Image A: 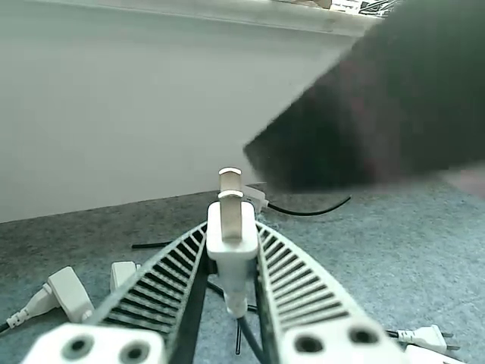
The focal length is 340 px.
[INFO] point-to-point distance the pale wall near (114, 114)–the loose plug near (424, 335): 38.7 cm
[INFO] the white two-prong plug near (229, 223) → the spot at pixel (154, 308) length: 3.5 cm
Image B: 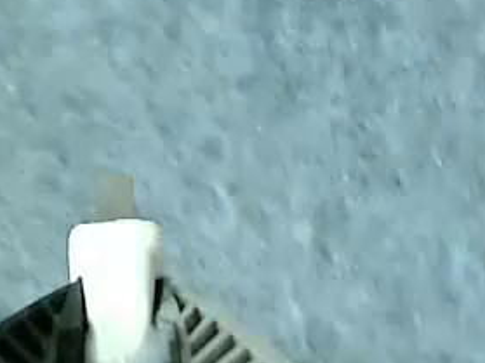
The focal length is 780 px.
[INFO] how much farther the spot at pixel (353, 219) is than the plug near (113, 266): 9.4 cm
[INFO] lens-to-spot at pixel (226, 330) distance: 11.6 cm
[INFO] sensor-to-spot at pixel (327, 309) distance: 23.0 cm
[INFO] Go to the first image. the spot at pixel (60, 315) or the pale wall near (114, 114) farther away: The pale wall near (114, 114)
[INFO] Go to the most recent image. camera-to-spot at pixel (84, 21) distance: 22.0 cm
